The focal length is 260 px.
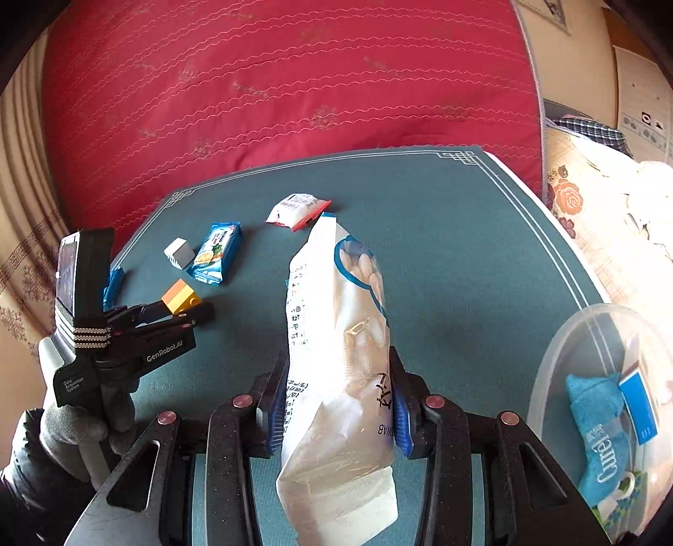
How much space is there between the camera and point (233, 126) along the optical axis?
52.0 cm

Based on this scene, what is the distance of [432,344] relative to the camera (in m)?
0.193

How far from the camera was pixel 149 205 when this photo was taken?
0.615 m

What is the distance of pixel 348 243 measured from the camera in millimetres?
110

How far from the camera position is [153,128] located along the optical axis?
475 millimetres

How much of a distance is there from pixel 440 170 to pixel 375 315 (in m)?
0.400

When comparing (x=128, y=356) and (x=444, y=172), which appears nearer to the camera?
(x=128, y=356)

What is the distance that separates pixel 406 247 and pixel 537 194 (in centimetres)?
63.2

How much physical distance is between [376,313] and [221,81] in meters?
0.681

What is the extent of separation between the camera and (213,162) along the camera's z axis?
570 millimetres

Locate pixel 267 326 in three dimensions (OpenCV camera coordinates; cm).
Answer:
(-6.4, 3.8, 23.3)

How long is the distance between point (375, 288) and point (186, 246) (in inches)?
12.36

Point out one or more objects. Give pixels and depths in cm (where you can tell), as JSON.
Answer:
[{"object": "blue sachet", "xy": [597, 437]}, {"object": "tall white bag", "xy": [336, 336], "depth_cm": 8.7}, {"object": "clear tub", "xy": [547, 370]}]

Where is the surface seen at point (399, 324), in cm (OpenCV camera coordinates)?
(5.3, 3.3, 21.2)

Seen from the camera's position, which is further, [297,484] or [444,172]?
[444,172]

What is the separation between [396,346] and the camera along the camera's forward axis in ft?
0.651

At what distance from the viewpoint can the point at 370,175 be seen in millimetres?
410

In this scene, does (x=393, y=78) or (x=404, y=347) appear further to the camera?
(x=393, y=78)
